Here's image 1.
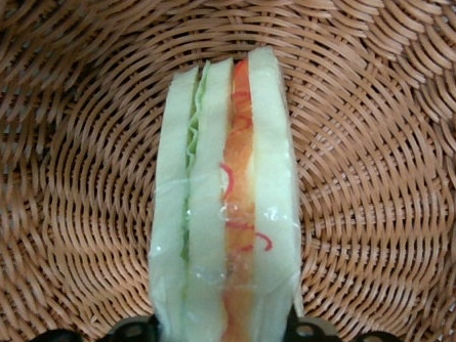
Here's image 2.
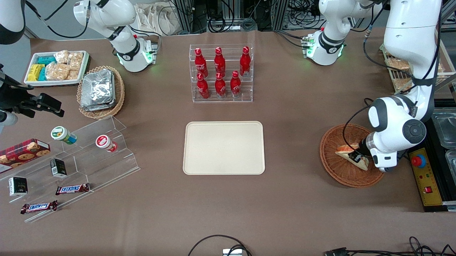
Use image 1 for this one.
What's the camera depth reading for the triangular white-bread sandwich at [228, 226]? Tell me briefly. About 5.2 inches from the camera.
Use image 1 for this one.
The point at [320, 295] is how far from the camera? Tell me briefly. Estimated at 8.1 inches.
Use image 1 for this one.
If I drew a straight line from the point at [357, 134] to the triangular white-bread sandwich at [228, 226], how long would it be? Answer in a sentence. It comes to 3.5 inches.
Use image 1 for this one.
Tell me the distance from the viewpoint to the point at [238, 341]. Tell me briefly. Close to 4.8 inches.
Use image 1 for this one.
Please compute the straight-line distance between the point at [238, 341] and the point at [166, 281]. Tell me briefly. approx 1.2 inches
